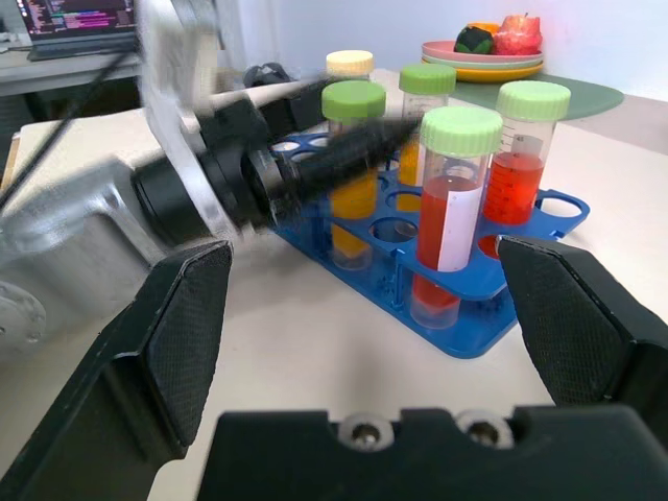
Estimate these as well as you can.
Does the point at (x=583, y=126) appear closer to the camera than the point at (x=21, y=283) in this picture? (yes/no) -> no
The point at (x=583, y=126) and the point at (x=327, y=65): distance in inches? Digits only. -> 14.1
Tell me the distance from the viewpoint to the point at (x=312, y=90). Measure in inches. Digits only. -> 10.3
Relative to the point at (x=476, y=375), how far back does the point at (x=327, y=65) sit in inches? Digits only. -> 3.5
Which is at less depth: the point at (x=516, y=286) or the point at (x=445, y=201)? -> point at (x=516, y=286)
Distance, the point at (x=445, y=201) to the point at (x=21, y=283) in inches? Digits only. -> 6.9
